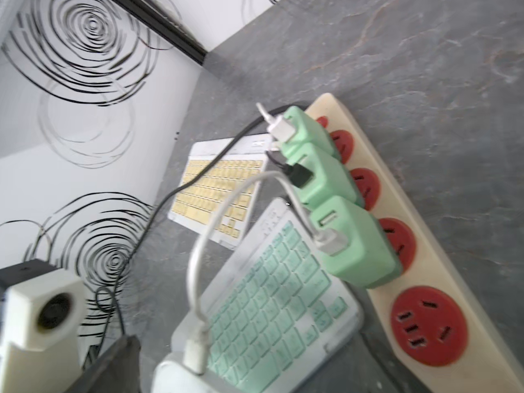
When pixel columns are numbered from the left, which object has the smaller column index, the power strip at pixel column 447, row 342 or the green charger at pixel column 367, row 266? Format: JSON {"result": "the green charger"}
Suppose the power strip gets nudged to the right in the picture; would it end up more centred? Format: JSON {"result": "no"}
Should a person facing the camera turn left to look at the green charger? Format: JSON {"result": "yes"}
